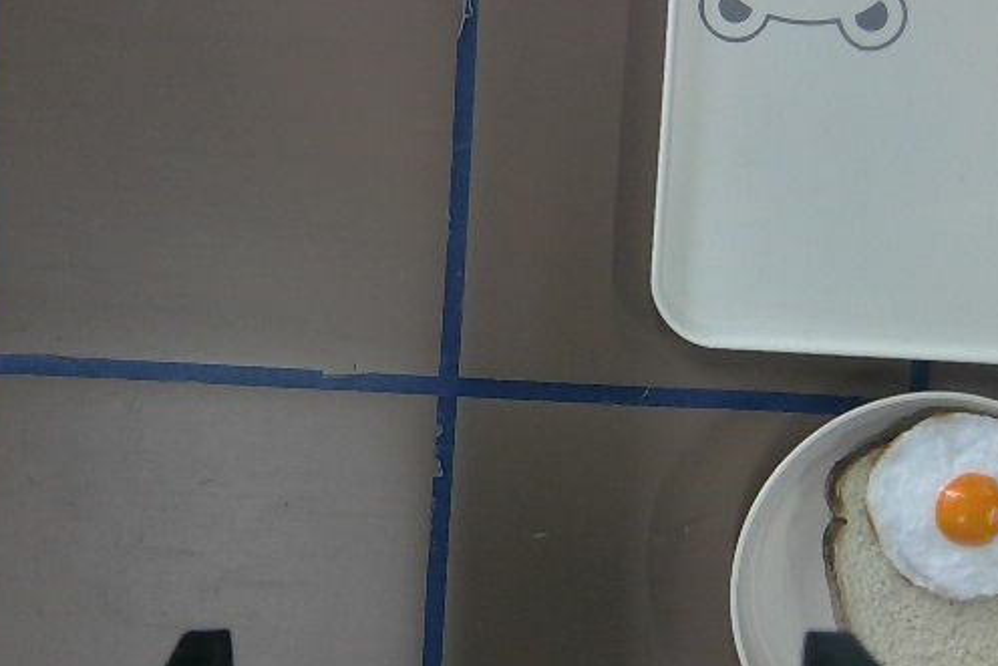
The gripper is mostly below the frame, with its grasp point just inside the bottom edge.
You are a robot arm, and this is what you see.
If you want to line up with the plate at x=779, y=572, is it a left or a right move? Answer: right
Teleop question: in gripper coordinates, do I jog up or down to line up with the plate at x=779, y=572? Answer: down
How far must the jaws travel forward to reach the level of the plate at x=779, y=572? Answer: 30.3 centimeters
